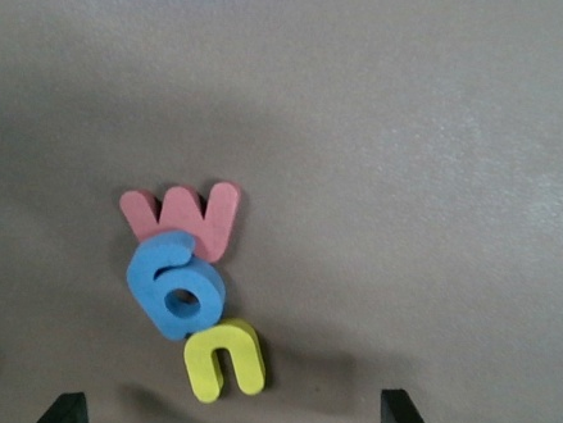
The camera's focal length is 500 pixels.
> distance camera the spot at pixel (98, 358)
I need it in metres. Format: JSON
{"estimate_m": 0.163}
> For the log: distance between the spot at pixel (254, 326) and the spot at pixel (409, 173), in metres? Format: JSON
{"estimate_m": 0.069}
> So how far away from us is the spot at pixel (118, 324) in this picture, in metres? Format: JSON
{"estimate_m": 0.162}
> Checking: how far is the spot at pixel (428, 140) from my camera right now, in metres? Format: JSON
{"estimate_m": 0.154}
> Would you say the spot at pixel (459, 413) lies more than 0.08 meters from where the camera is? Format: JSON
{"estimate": true}
